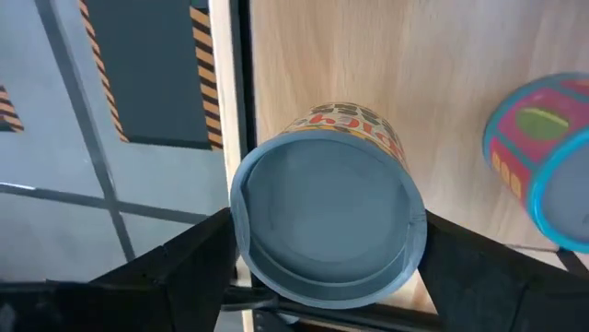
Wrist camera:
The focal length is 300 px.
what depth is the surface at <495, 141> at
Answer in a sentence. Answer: The depth of the surface at <495, 141> is 0.149 metres.
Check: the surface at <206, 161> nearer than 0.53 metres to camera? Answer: no
